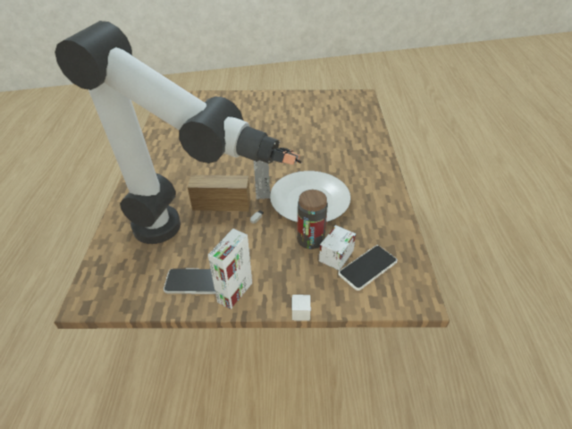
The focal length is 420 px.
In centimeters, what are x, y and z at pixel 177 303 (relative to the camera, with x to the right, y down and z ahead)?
(-25.7, 21.0, 99.8)

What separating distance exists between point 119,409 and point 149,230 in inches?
32.78

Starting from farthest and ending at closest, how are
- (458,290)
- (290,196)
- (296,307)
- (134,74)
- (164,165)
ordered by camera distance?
(458,290)
(164,165)
(290,196)
(296,307)
(134,74)

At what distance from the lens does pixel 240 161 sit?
1409 mm

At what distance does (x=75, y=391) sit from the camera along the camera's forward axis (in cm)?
160.1

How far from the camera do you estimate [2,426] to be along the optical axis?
1.51m

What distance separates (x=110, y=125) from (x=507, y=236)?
78.47 inches

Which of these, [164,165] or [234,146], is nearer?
[234,146]

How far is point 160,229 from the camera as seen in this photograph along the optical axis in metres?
1.13

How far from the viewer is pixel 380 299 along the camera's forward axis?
39.40 inches

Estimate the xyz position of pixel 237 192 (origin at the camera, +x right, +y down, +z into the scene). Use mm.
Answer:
(-136, -61, 1182)

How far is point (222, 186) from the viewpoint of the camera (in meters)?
1.18

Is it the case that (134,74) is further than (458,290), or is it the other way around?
(458,290)

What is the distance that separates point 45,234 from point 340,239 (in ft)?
5.93

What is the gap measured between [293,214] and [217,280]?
352 millimetres

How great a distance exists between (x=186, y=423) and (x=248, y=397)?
0.24 meters

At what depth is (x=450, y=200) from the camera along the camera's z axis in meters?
2.38

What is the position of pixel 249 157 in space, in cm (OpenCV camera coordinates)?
(-7.4, -11.7, 86.9)

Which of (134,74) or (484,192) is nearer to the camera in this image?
(134,74)

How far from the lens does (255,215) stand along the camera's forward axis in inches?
47.05

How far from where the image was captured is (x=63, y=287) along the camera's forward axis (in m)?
1.96

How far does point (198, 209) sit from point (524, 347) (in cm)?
142.9

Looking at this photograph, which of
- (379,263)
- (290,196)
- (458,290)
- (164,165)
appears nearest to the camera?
(379,263)
